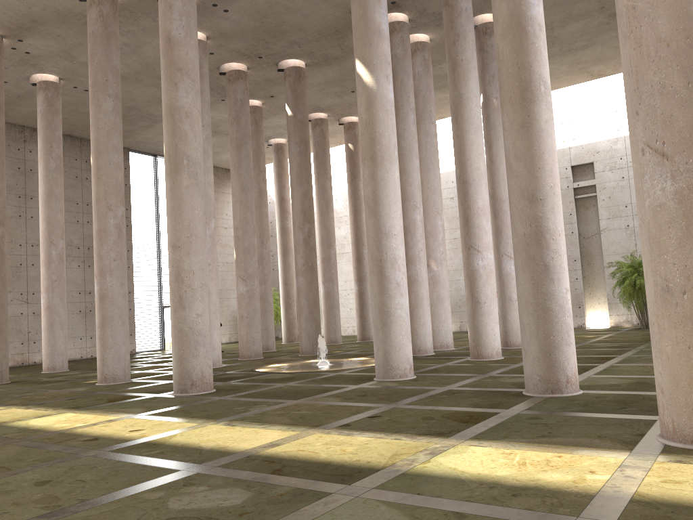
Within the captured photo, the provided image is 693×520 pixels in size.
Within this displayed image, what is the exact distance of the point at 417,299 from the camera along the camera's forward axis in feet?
58.7

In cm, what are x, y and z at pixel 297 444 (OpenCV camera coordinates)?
(-55, 208, 678)

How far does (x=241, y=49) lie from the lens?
20333mm

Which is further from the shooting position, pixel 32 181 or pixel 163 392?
pixel 32 181

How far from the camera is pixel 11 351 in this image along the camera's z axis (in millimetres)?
25161

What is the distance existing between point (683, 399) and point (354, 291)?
22387 mm

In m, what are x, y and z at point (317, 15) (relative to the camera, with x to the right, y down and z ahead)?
(-0.88, -7.48, 18.36)

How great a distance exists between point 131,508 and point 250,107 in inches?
875

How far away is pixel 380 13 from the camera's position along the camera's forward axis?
506 inches

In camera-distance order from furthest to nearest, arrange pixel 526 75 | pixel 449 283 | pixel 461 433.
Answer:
1. pixel 449 283
2. pixel 526 75
3. pixel 461 433

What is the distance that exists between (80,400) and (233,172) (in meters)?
11.0

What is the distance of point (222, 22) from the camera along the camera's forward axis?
60.3 feet

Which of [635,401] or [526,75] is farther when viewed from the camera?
[526,75]

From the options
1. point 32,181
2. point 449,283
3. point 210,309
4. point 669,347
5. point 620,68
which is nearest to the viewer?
point 669,347

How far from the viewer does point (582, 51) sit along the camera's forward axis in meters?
22.3

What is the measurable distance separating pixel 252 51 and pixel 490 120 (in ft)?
27.5

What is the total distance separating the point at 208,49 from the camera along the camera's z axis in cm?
2022

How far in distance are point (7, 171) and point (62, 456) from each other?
896 inches

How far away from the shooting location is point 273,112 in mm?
26932

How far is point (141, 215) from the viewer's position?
31293mm

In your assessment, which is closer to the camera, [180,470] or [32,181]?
[180,470]

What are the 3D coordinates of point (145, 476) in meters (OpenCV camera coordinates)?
(-1.94, 2.09, 5.80)

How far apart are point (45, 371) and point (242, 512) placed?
18.7m
